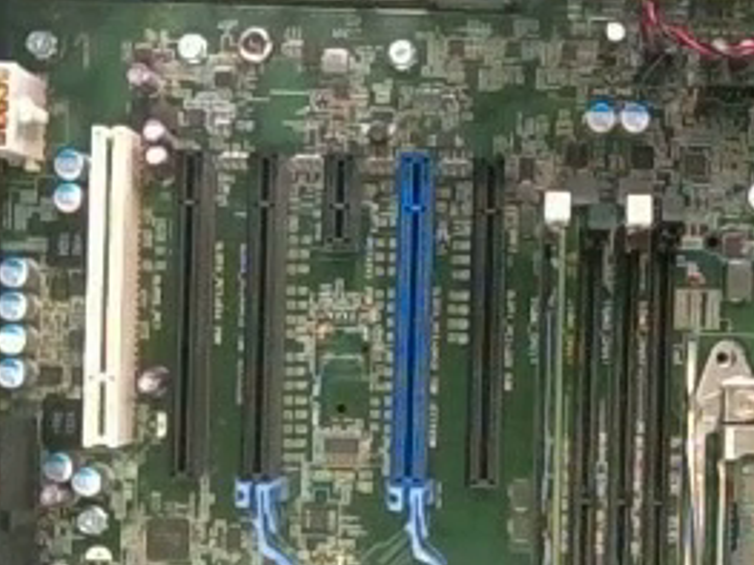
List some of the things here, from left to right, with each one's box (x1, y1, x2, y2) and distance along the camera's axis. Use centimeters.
- white expansion slot: [83, 126, 140, 447], 30.4 cm
- black memory slot: [172, 149, 221, 479], 31.1 cm
- black memory slot: [238, 152, 287, 479], 31.3 cm
- black memory slot: [321, 152, 358, 250], 31.3 cm
- black memory slot: [464, 158, 507, 488], 31.9 cm

